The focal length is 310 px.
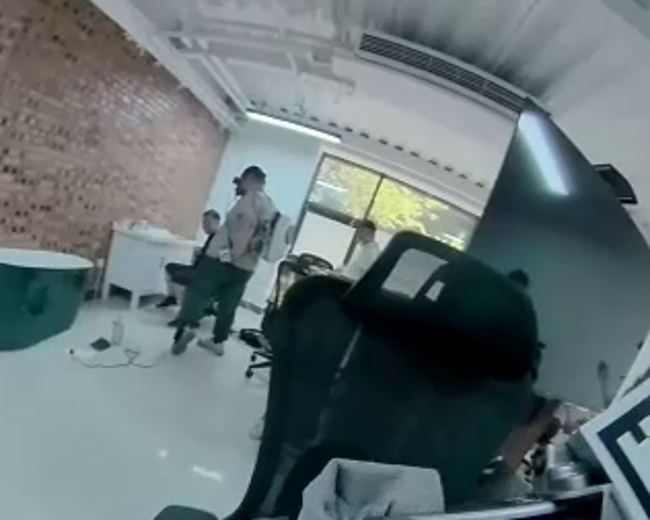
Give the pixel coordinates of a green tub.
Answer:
[15,290]

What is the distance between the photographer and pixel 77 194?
2.422 m

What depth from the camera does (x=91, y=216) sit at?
264.9 centimetres

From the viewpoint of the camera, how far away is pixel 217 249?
265.4 cm

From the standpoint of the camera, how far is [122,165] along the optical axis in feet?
9.479

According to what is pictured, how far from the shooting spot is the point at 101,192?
8.865 feet
